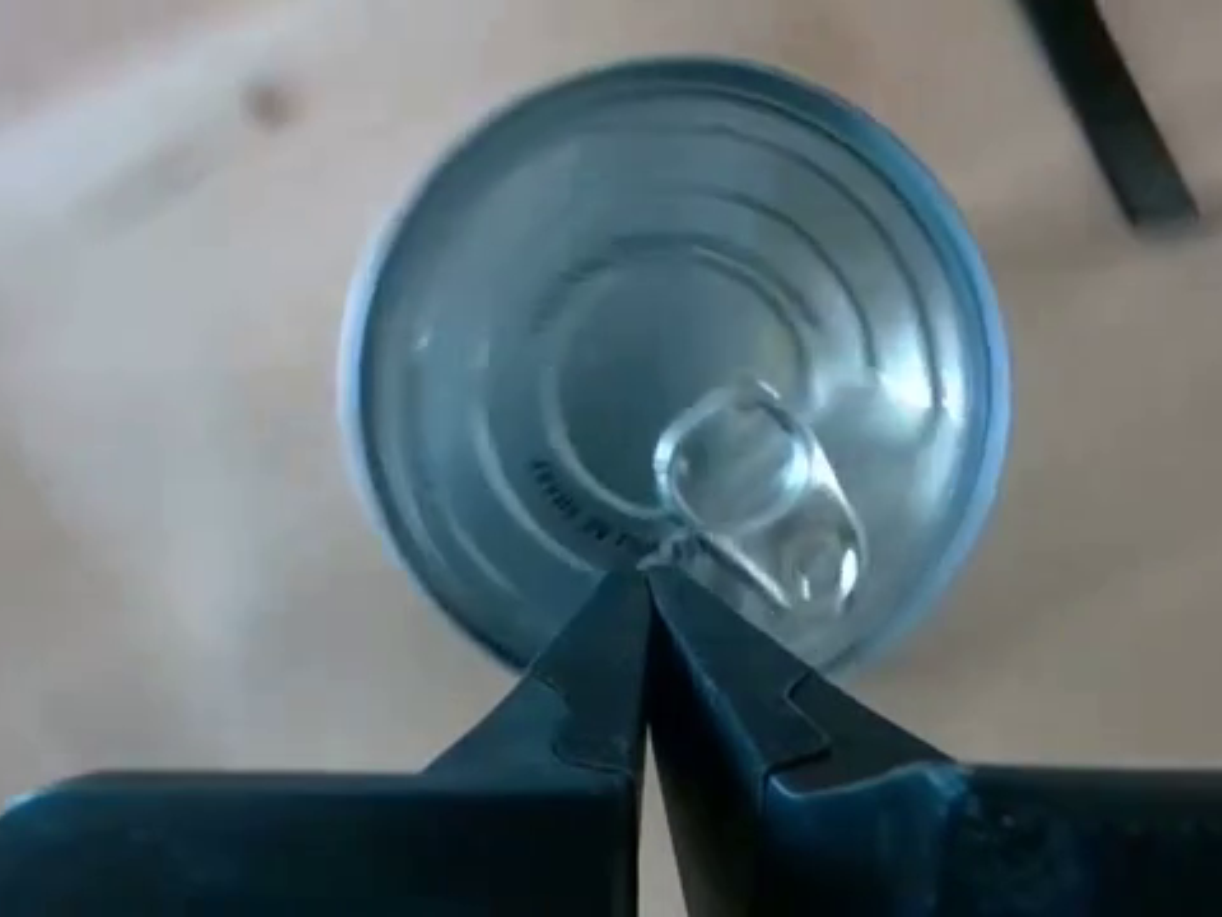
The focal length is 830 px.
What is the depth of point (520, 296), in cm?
12.9
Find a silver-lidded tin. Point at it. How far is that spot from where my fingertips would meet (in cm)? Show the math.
Where the fingertips would meet: at (652, 610), depth ~ 11.0 cm
Silver-lidded tin: at (681, 233), depth ~ 13.2 cm
Forward = object depth - fingertip depth = 13.2 - 11.0 = 2.2 cm
Right of the fingertips ~ 0.7 cm
Down from the fingertips ~ -5.6 cm
Straight-line distance = sqrt(forward**2 + right**2 + down**2) = sqrt(2.2**2 + 0.7**2 + (-5.6)**2) = 6.1 cm
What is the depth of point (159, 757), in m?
0.136
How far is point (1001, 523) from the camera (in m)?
0.142
